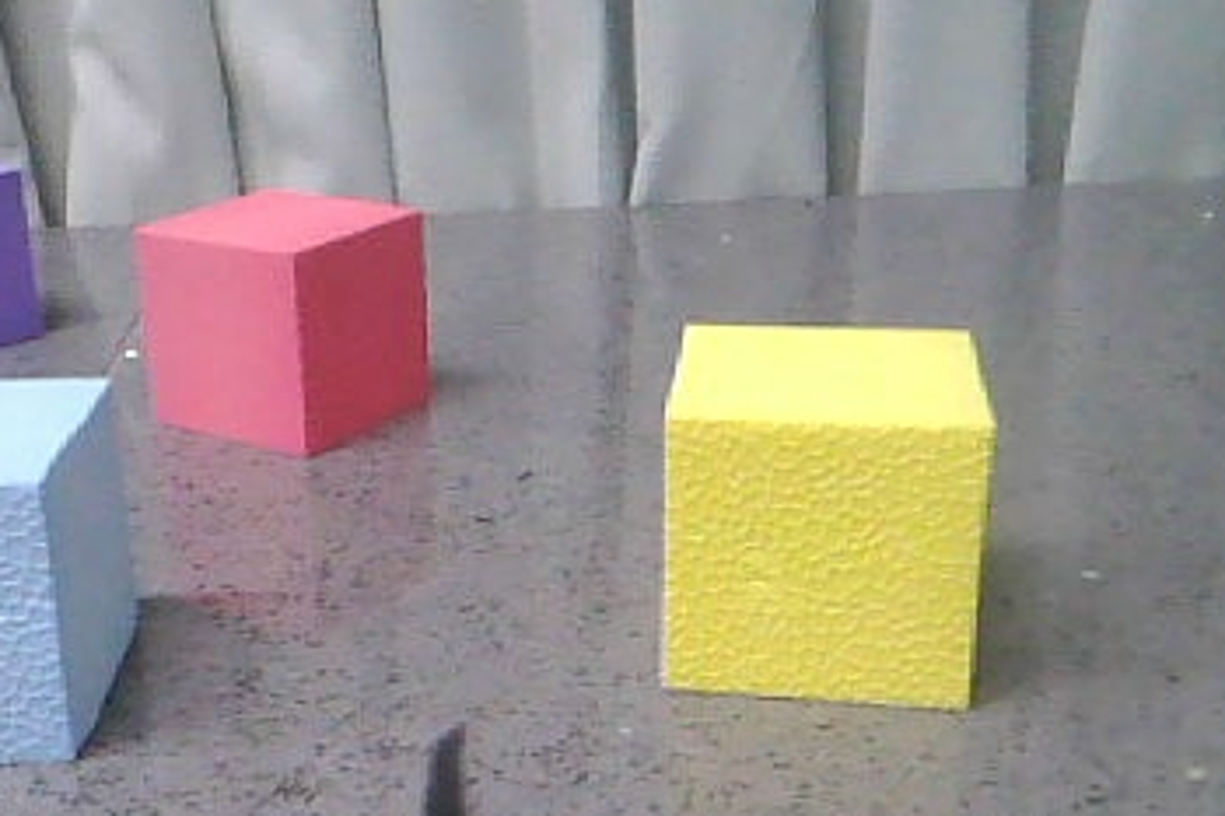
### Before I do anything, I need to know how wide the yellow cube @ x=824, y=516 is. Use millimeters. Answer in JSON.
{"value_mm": 59}

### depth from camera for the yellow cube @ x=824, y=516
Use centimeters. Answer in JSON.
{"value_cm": 33.0}

